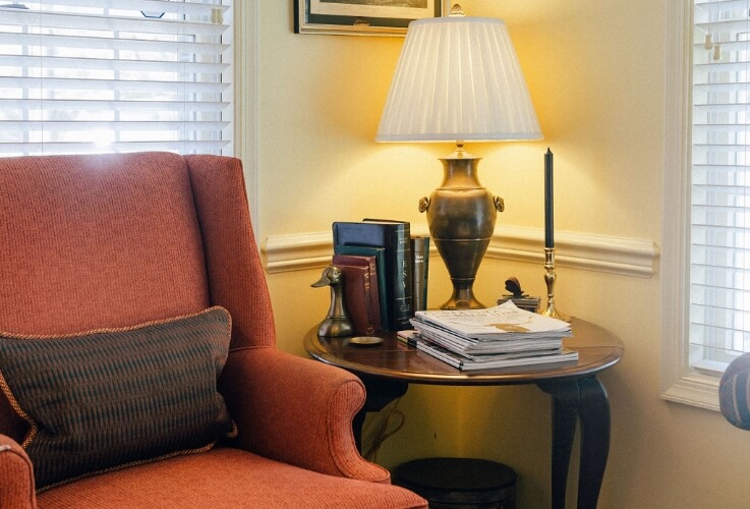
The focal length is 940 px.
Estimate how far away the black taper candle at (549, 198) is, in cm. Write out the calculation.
Edges: (549, 147), (549, 249)
Actual size ≈ 23.4 cm
Size in the image = 249 − 147 = 102 px
Distance = focal length × actual size ÷ size in the image = 940 × 23.4 ÷ 102 = 215.6 cm
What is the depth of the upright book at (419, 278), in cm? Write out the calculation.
Edges: (420, 235), (420, 310)
Actual size ≈ 18.0 cm
Size in the image = 310 − 235 = 75 px
Distance = focal length × actual size ÷ size in the image = 940 × 18.0 ÷ 75 = 225.6 cm
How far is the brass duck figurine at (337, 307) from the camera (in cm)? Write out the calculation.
Edges: (326, 266), (339, 337)
Actual size ≈ 16.6 cm
Size in the image = √((339 − 326)² + (337 − 266)²) = 72 px
Distance = focal length × actual size ÷ size in the image = 940 × 16.6 ÷ 72 = 216.7 cm
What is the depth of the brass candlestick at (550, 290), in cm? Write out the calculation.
Edges: (546, 248), (563, 321)
Actual size ≈ 17.8 cm
Size in the image = √((563 − 546)² + (321 − 248)²) = 75 px
Distance = focal length × actual size ÷ size in the image = 940 × 17.8 ÷ 75 = 223.1 cm
